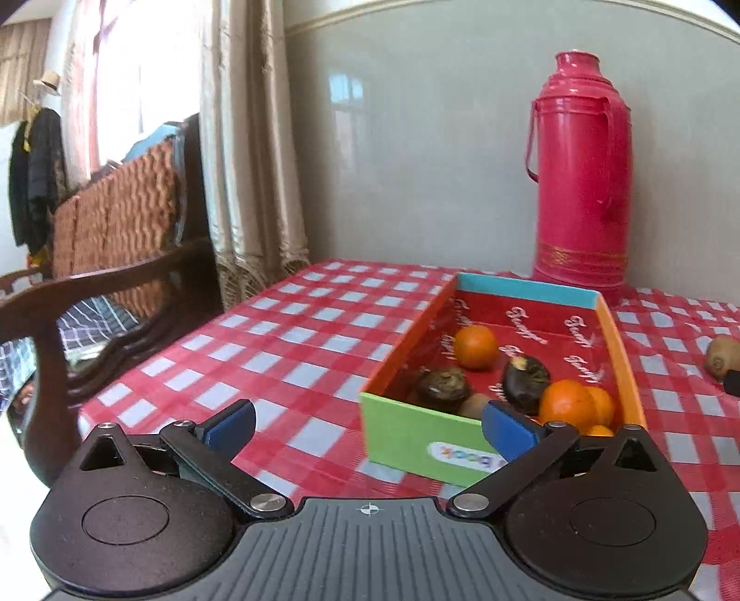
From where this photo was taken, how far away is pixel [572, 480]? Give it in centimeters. About 6.1 centimeters.
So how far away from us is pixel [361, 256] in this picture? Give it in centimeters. 70.9 centimeters from the camera.
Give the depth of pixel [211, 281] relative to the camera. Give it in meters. I'd estimate 0.737 meters.
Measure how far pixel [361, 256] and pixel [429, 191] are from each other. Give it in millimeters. roughly 199 millimeters
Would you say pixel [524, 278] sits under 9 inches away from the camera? no
